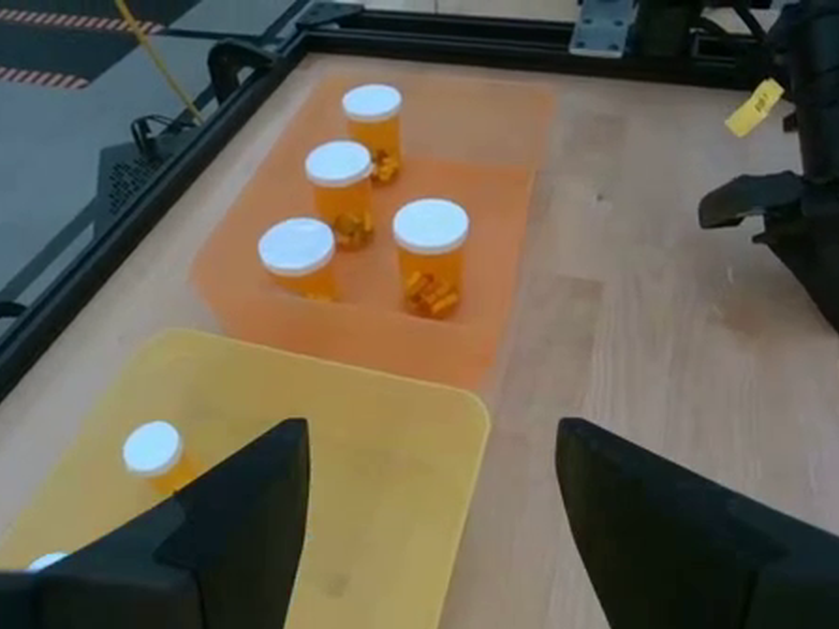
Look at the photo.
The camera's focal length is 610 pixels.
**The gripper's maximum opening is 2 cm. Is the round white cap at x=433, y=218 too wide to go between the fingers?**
Yes

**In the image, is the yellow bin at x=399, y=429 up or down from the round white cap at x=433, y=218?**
down

